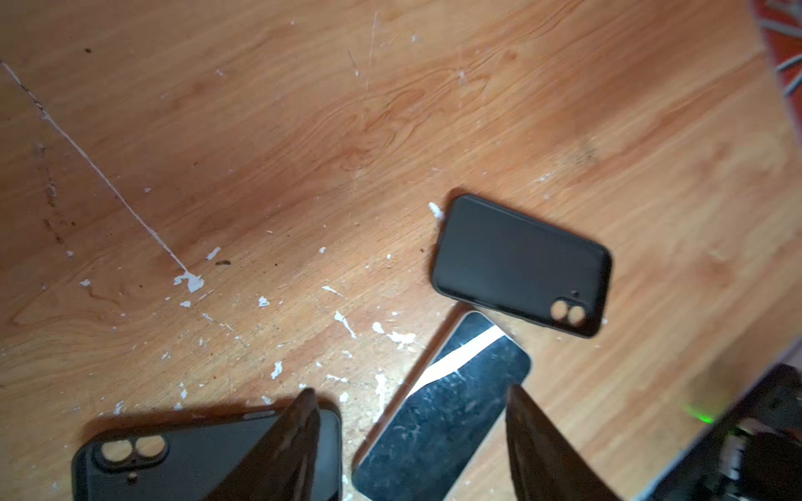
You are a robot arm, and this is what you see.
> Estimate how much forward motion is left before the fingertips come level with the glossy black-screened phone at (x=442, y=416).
6.9 cm.
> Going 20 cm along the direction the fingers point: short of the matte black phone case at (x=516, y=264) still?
no
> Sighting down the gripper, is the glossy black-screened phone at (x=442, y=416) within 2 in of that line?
no
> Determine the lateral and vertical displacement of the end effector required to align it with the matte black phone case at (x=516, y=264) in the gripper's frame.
It's 8.8 cm to the right and 2.8 cm down in the gripper's frame.
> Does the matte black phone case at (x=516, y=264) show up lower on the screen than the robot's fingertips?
No.
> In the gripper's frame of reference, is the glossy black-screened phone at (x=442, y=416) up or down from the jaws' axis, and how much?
It's 11.3 cm down.
